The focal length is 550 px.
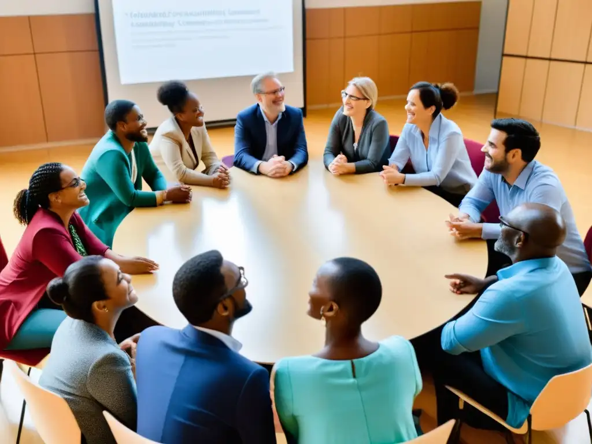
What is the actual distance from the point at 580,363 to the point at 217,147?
5.38 m

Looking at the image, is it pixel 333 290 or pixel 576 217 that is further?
pixel 576 217

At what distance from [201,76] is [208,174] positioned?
394cm

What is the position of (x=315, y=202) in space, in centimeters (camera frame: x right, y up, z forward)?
(11, 10, 300)

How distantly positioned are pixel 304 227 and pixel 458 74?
757cm

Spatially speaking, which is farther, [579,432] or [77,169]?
[77,169]

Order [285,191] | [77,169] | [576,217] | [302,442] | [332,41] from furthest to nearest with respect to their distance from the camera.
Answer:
[332,41] → [77,169] → [576,217] → [285,191] → [302,442]

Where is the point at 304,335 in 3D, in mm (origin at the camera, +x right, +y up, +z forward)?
(29, -384, 1885)

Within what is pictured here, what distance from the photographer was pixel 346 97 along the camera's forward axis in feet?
11.8

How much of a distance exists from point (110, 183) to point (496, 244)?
6.52 feet

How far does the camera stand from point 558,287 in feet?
6.10

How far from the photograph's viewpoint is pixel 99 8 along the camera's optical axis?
6.50 metres

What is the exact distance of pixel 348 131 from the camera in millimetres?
3760

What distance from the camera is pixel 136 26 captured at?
6691mm

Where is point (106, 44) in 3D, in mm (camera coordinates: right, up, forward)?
(-2269, 2124, 6641)

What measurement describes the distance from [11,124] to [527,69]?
272 inches

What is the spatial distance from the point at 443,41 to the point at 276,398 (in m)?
8.58

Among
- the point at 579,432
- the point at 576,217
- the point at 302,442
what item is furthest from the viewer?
the point at 576,217

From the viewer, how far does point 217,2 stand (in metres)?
7.02

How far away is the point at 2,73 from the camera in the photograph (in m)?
6.42

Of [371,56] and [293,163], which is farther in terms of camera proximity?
[371,56]

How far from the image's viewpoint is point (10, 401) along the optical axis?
273 cm

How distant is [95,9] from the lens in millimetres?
6512
